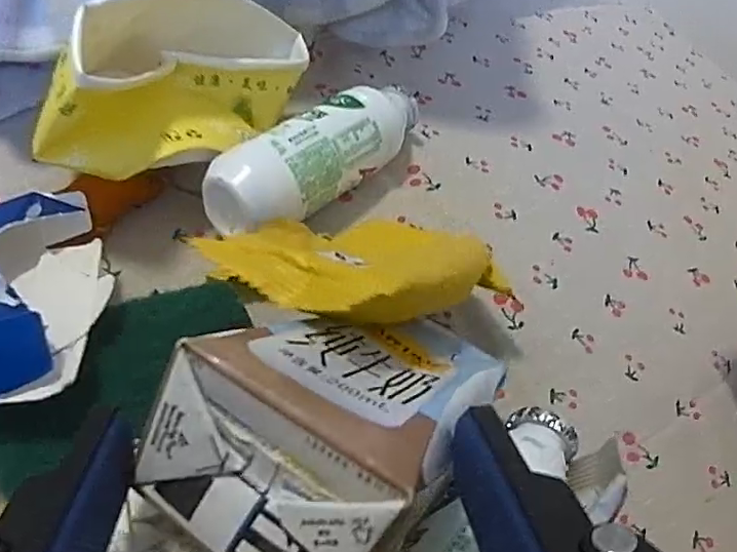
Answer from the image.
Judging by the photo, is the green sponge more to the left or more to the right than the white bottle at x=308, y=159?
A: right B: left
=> B
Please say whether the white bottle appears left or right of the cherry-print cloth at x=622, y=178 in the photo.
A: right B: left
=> B
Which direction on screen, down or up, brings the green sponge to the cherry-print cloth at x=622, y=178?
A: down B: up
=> B
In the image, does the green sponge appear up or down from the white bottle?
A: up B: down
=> B
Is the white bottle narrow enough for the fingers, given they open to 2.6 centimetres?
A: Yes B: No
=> B
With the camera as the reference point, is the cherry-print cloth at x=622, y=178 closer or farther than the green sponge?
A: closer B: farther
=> B
